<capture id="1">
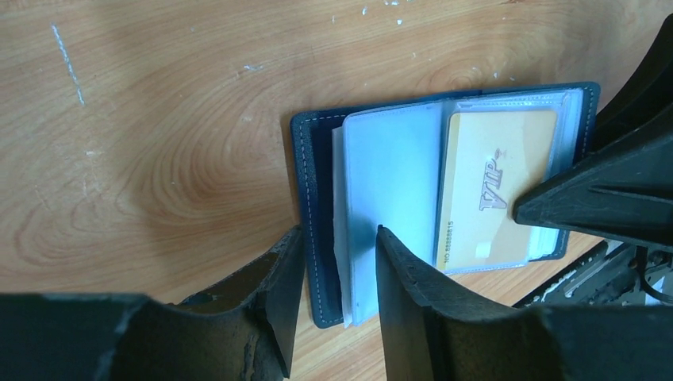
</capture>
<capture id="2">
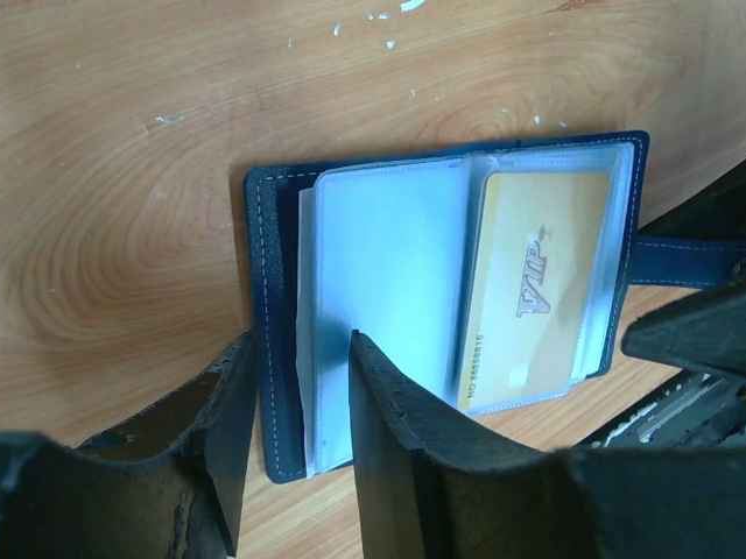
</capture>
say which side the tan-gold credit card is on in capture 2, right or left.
right
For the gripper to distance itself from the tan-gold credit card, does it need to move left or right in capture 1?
left
